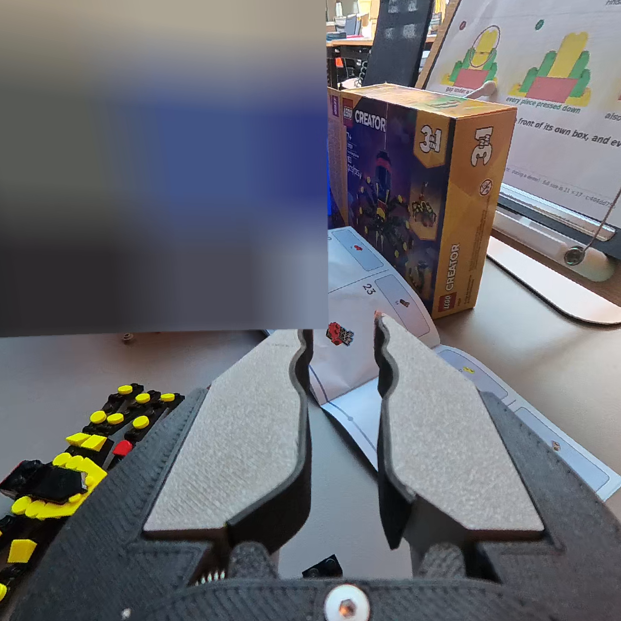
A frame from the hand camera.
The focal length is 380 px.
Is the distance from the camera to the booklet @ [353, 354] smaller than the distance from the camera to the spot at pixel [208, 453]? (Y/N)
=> N.
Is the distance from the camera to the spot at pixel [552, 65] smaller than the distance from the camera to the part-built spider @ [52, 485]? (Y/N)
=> N.
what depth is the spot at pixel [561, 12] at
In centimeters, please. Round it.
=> Around 27 cm.
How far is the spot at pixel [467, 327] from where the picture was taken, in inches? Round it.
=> Around 11 in.
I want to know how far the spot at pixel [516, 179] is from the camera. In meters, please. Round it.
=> Around 0.28 m.
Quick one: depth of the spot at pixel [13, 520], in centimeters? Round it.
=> Around 18 cm.
